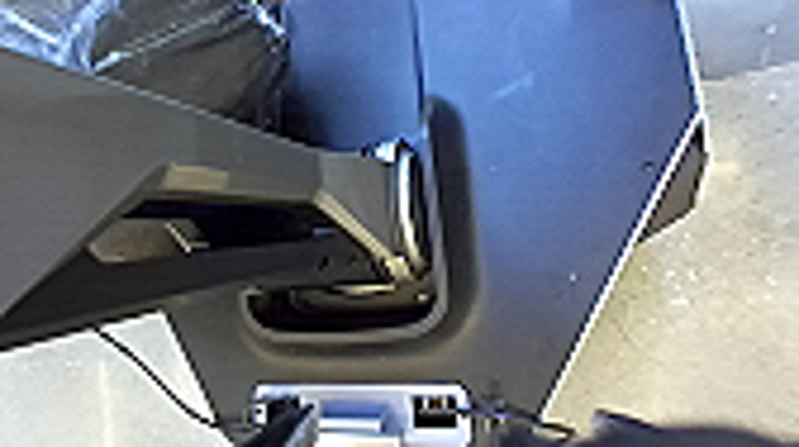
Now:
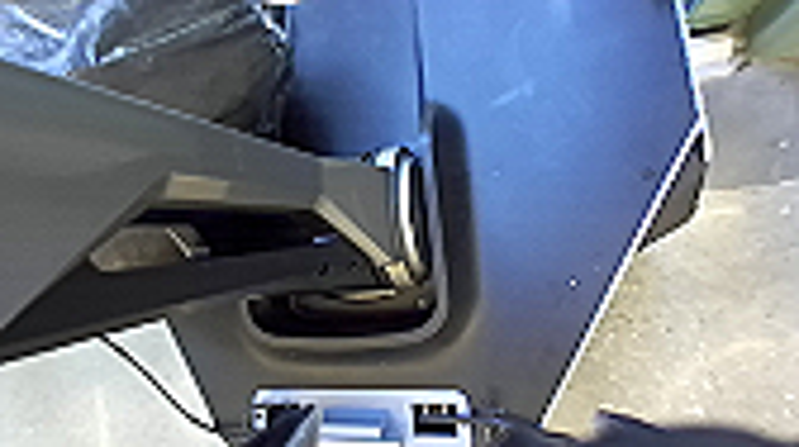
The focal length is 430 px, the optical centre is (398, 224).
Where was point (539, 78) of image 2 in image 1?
[537, 72]
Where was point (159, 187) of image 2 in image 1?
[157, 178]
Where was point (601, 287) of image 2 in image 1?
[601, 279]
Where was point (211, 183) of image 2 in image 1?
[211, 173]
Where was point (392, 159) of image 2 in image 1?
[392, 152]
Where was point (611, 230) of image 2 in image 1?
[610, 221]
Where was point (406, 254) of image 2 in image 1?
[406, 249]
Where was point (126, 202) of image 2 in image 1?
[124, 192]
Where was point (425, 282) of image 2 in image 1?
[425, 277]
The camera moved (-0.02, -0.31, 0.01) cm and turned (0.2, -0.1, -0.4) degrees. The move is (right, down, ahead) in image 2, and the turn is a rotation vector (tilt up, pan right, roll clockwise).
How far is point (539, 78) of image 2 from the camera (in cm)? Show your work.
Same point in image 1: (537, 72)
Lens distortion: small
Without the rotation = (537, 72) rotated by (-0.2, 0.1, 0.4) degrees = (539, 75)
Parallax in y = 75 - 78 = -3 px, too small to triangulate
Depth ≈ 39.5 cm
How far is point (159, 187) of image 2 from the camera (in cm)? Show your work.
Same point in image 1: (157, 178)
Lens distortion: small
Without the rotation = (157, 178) rotated by (-0.2, 0.1, 0.4) degrees = (158, 178)
Parallax in y = 178 - 187 = -9 px, too small to triangulate
Depth ≈ 14.8 cm
